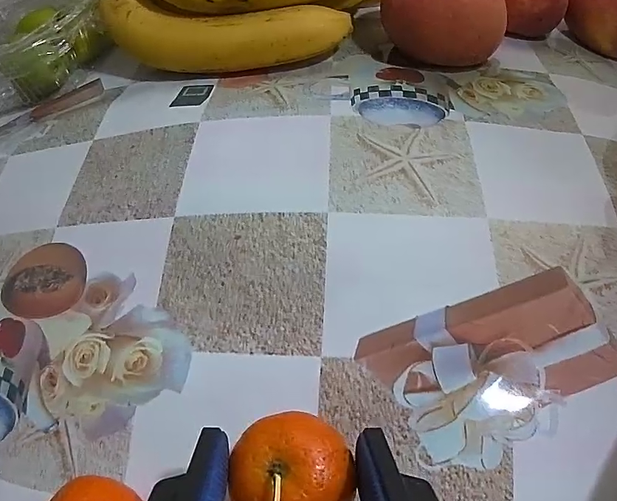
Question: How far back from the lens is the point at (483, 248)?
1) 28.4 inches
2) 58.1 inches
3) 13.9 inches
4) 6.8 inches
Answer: 4)

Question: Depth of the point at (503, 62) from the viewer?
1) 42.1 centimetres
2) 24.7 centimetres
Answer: 2)

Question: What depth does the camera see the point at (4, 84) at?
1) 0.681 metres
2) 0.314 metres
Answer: 2)

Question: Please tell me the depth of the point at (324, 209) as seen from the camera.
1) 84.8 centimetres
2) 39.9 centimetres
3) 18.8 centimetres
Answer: 3)

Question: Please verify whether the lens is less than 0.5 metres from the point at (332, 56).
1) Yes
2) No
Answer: 1)

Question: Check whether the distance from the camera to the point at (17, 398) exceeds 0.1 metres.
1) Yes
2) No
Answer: 1)

